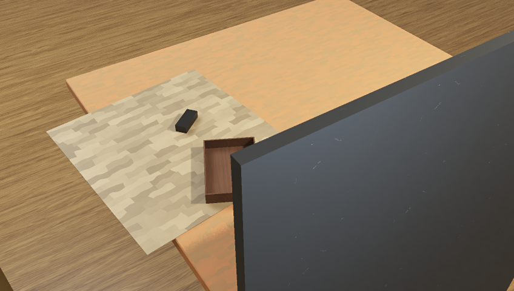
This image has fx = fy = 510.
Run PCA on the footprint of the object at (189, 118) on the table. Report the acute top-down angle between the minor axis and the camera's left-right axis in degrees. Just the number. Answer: 19
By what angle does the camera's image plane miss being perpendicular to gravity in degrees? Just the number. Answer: 49
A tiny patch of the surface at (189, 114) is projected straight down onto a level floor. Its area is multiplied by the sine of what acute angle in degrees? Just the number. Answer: 90
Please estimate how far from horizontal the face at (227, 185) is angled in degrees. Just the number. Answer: 0
